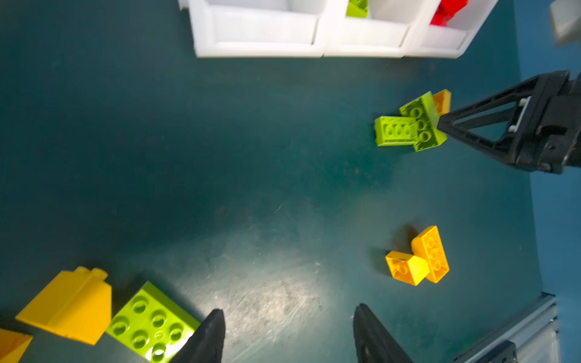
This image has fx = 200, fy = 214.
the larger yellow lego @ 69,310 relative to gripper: 12.7 centimetres to the left, 2.4 centimetres down and 1.3 centimetres forward
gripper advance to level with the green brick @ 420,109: 21.1 centimetres
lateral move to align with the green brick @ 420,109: 16.9 centimetres to the right
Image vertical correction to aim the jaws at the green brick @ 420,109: up
